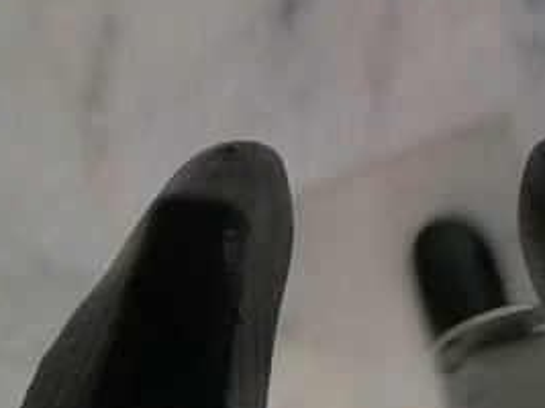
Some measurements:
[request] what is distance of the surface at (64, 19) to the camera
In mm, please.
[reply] 738 mm
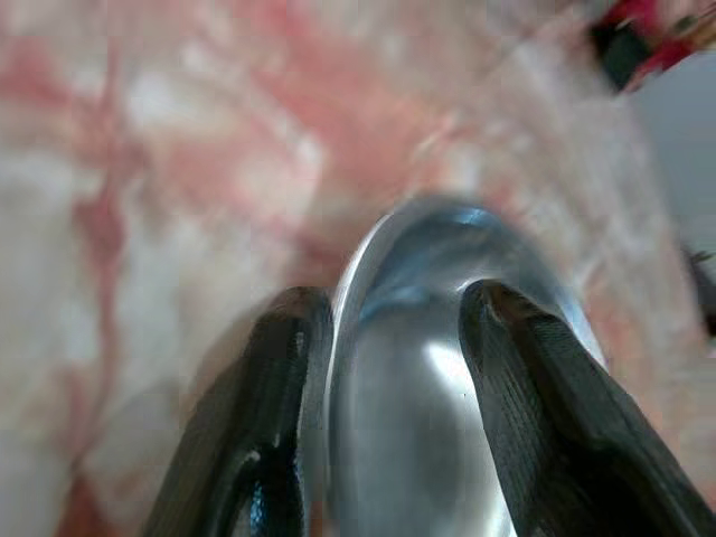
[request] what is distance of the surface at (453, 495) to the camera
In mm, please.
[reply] 159 mm
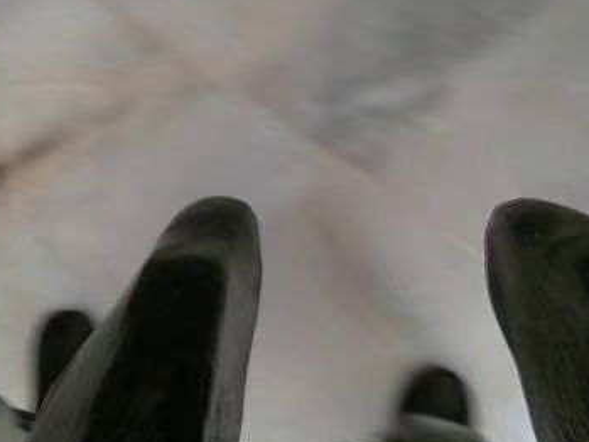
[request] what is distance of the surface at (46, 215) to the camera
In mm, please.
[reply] 719 mm
